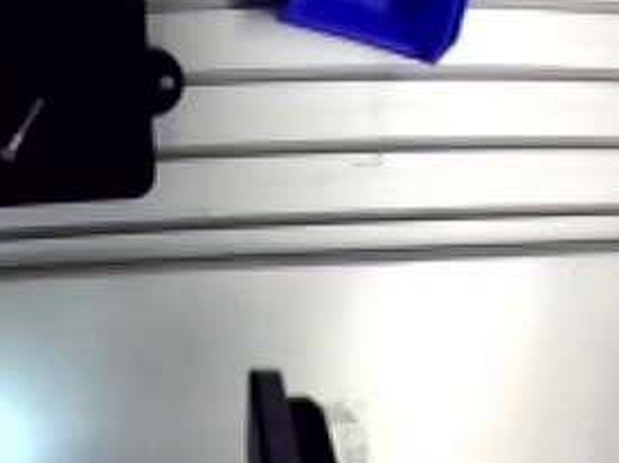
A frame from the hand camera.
Q: distance between pixel 381,284 and pixel 404,237?
1. 3.7 cm
2. 1.8 cm
Answer: 1
Q: distance between pixel 611,165 and pixel 255,174?
1. 16.6 cm
2. 68.0 cm
3. 26.5 cm
4. 42.5 cm
Answer: 3
Q: distance between pixel 154,158 and pixel 172,450?
1. 21.9 cm
2. 100.7 cm
3. 47.0 cm
Answer: 1
Quick one: depth of pixel 172,450?
1. 38.7 cm
2. 24.2 cm
3. 99.2 cm
4. 61.9 cm
Answer: 4
Could you estimate how far pixel 327,167 is from the camera?
1. 140.9 cm
2. 91.2 cm
3. 59.0 cm
Answer: 3
